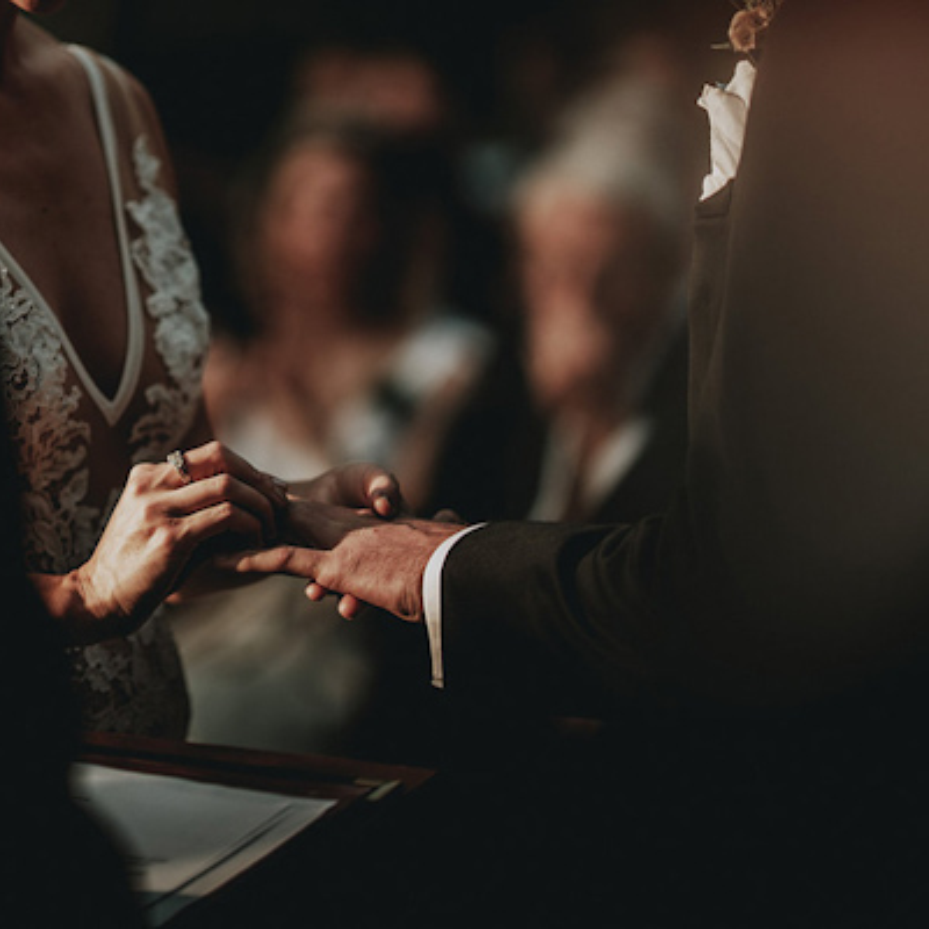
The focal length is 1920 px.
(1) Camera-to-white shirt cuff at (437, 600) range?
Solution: roughly 1.19 meters
